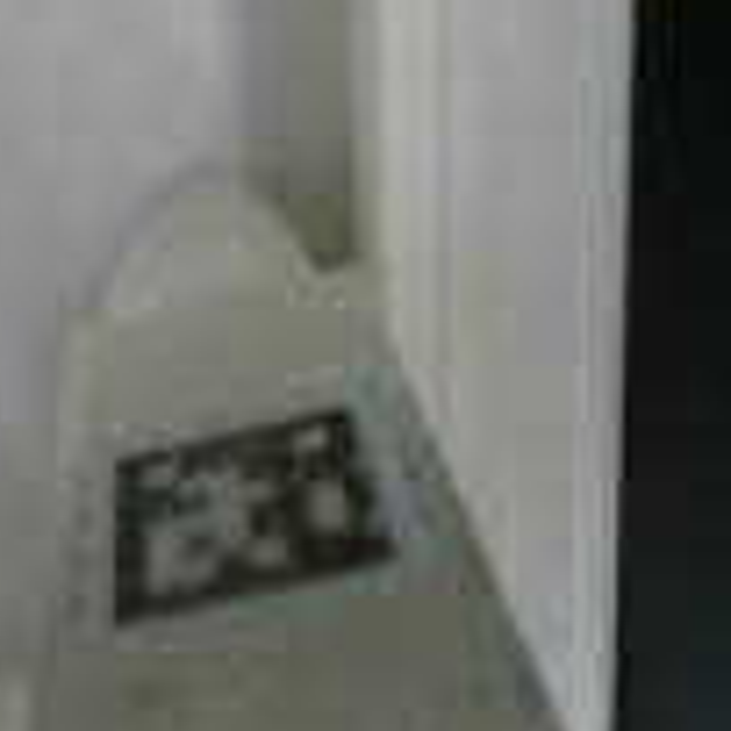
How far away does pixel (698, 662) sit from the point where this was shot? (in millimetres)

Maybe 175 millimetres.

As seen in the photo, which lies farther from the camera: pixel (304, 555) or pixel (89, 361)?

Pixel (89, 361).

Give the depth of pixel (39, 548) relative to the camera. (in millimetres)

152 millimetres or so.

quick check: pixel (462, 68) or pixel (311, 462) closer to cam?

Pixel (311, 462), I think.

Can you tell if pixel (46, 541) is more than 70 millimetres away from the camera? (Y/N)

Y

